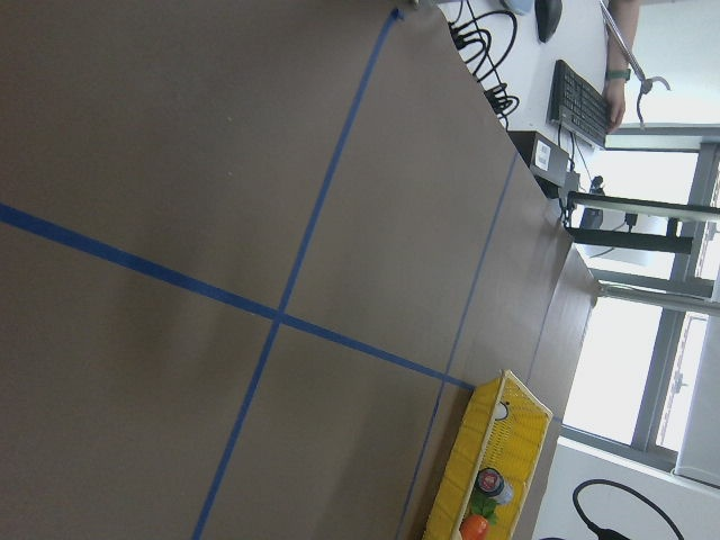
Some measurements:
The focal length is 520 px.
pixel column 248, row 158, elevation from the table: 0 millimetres
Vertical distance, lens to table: 350 millimetres
